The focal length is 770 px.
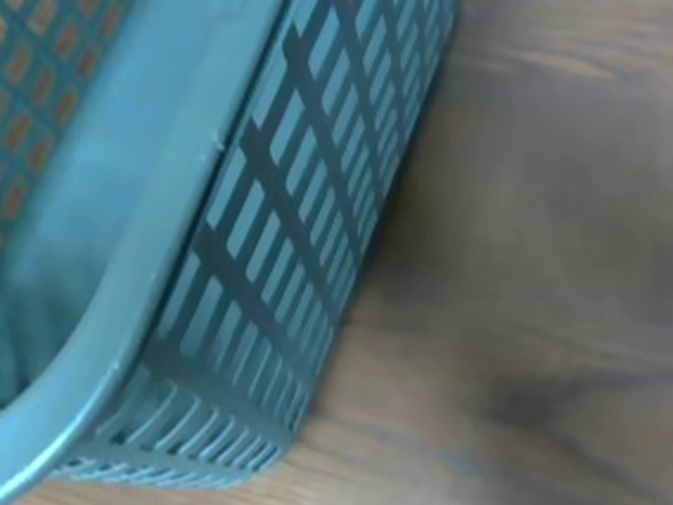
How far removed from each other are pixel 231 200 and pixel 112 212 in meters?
0.303

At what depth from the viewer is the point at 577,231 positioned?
447 mm

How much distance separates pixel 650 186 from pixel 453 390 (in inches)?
6.42

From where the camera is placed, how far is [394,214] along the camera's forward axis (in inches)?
18.82

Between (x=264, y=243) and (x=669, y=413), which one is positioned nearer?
(x=264, y=243)

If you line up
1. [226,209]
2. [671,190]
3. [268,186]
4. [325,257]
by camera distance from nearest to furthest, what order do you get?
[226,209]
[268,186]
[325,257]
[671,190]

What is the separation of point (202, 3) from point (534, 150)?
0.841 ft

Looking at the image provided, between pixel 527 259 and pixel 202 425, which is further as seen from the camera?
pixel 527 259

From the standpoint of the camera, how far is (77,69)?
0.525 m

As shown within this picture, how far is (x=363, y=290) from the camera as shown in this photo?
461 millimetres

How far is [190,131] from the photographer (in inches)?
7.63

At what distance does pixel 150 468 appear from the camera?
26.5 centimetres

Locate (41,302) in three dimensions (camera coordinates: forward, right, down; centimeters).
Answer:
(48.3, -18.8, 3.2)

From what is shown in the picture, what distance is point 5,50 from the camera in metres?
0.461

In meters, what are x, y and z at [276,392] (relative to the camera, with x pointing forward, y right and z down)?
(0.345, -0.028, 0.063)

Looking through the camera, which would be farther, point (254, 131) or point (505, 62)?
point (505, 62)

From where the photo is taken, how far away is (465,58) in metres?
0.514

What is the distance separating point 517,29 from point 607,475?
0.287m

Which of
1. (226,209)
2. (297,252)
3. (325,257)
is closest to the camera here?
(226,209)

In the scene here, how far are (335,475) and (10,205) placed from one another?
0.271 meters

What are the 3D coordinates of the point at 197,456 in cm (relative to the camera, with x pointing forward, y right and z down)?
(29.4, -5.4, 8.0)

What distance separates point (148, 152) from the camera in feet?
1.681

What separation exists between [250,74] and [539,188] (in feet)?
0.973
